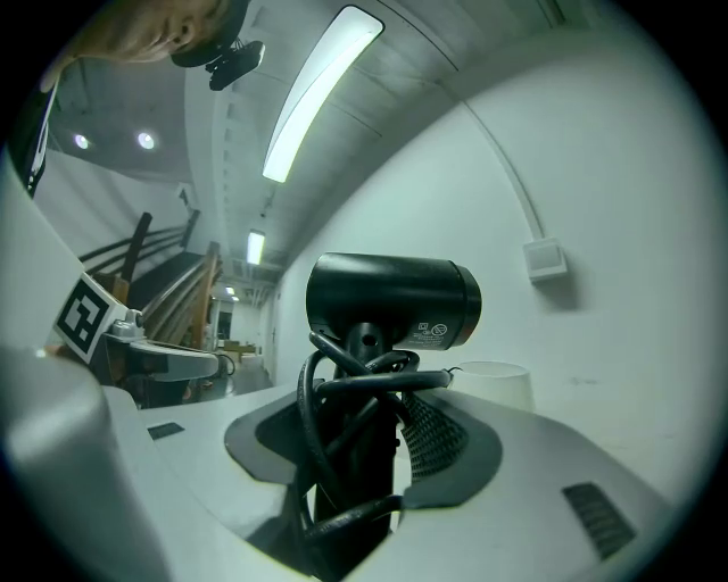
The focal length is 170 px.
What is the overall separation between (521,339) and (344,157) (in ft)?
5.468

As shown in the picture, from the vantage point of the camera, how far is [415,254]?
1.989 ft

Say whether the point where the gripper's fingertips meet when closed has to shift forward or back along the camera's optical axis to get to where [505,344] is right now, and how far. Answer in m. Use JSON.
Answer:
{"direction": "forward", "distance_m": 0.218}

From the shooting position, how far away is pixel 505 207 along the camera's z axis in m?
0.358

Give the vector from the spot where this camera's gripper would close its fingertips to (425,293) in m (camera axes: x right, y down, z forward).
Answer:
(0.046, -0.053, -0.001)

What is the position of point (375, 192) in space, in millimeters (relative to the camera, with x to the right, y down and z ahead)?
(65, -587, 914)

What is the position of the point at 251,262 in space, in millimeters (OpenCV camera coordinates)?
(-1935, -540, 2616)

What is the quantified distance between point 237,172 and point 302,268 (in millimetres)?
1279

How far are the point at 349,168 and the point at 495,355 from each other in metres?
1.692

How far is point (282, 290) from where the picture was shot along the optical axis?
290.0 centimetres

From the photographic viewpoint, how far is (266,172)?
3.241ft

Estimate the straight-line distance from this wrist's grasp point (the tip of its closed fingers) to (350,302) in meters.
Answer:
0.047

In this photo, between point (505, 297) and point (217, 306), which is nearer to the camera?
point (505, 297)

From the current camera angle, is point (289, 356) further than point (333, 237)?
Yes

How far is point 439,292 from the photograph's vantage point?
10.6 centimetres

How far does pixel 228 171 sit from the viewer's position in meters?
1.219

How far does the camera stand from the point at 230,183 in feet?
4.513

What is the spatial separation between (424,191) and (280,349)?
8.794 ft

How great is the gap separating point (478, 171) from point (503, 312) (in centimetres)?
45.1

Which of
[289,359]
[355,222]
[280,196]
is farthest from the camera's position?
[289,359]

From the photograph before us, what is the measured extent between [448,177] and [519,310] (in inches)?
20.03

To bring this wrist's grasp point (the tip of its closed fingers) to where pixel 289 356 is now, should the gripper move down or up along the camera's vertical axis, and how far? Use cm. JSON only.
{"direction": "down", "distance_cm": 70.0}

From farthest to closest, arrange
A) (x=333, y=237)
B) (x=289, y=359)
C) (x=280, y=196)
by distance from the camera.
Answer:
(x=289, y=359), (x=280, y=196), (x=333, y=237)

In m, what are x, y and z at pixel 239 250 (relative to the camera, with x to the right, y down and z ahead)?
(-2.432, -0.832, 2.854)

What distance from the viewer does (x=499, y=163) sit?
0.365 meters

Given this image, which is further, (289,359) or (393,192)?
(289,359)

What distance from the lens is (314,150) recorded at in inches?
45.58
